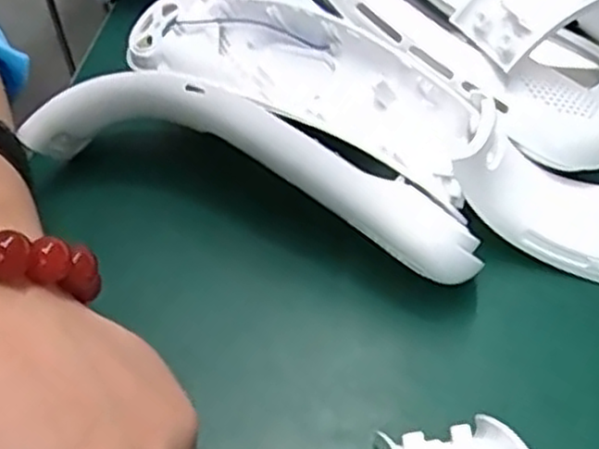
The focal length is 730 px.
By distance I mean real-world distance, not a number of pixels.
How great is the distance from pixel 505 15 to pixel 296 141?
0.352 feet

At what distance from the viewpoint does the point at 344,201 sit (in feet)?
0.937

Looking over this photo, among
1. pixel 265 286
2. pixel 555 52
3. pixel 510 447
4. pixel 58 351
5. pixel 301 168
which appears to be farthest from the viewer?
pixel 555 52

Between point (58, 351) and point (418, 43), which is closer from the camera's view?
point (58, 351)

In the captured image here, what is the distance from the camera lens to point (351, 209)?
0.286 meters

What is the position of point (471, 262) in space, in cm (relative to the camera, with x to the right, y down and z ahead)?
(6.7, 1.5, 28.0)

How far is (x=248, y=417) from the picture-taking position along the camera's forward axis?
0.895 feet

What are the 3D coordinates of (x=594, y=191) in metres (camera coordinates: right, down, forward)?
(0.131, -0.015, 0.315)

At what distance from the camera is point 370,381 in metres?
0.284

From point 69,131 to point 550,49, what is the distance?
243 millimetres

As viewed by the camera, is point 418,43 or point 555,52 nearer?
point 418,43

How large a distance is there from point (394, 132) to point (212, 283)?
103 millimetres

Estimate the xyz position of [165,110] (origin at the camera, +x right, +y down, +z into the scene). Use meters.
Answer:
(-0.056, -0.047, 0.305)

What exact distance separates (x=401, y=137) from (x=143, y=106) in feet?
0.361

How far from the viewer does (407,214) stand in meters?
0.278

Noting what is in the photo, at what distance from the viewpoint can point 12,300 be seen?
0.209 m

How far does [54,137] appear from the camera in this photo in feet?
1.061

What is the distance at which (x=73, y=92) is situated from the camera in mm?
310

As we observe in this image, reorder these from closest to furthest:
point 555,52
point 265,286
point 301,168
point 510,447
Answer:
1. point 510,447
2. point 301,168
3. point 265,286
4. point 555,52

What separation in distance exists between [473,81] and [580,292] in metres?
0.101

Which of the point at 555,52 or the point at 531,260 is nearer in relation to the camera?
the point at 531,260

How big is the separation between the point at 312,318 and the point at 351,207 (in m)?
0.050

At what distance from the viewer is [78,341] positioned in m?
0.212
